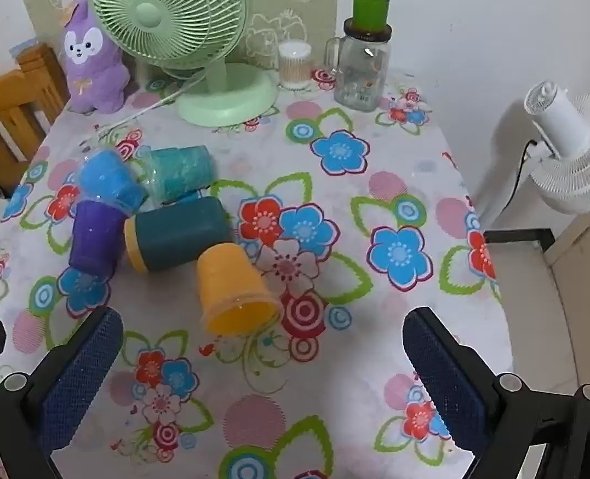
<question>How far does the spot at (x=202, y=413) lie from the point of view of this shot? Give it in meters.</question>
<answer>Approx. 0.285 meters</answer>
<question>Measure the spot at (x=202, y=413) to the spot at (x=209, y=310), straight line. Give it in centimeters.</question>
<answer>Approx. 10.9 centimeters</answer>
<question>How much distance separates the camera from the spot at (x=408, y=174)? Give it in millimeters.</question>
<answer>Approx. 445 millimeters</answer>
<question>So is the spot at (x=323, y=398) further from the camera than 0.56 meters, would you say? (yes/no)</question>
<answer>No</answer>
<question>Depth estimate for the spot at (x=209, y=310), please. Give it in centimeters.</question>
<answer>Approx. 27.6 centimeters</answer>
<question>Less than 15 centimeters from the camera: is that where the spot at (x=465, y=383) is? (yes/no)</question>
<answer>Yes</answer>
